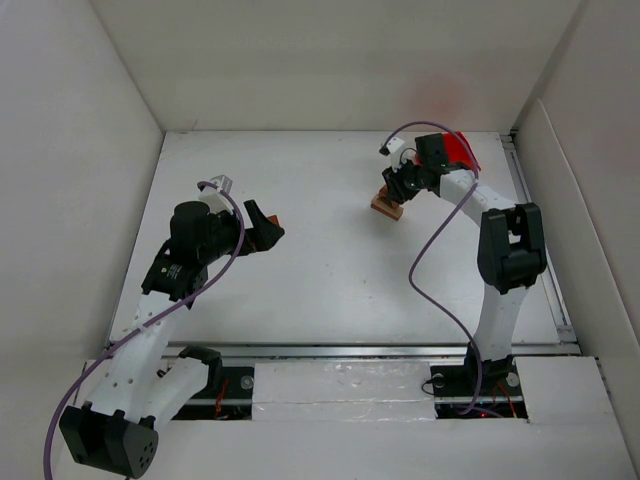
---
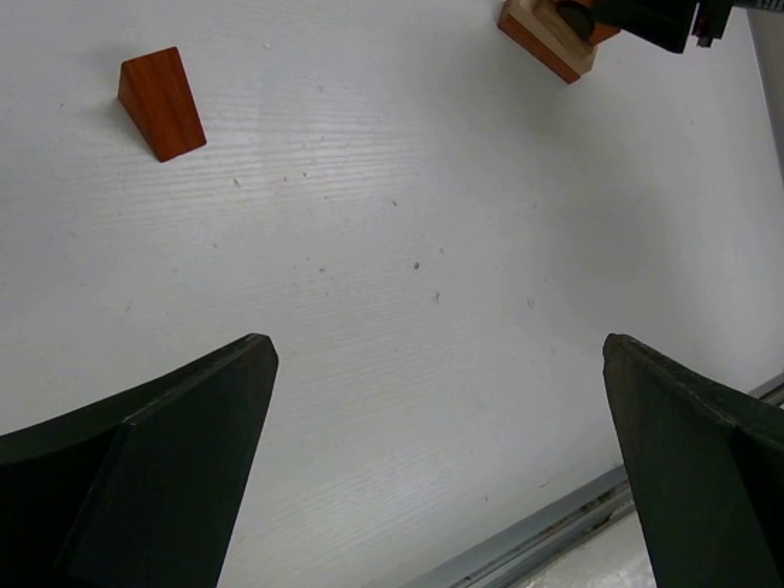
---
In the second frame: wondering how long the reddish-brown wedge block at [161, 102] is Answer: 6 centimetres.
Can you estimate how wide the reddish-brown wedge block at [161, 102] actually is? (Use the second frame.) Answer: 3 centimetres.
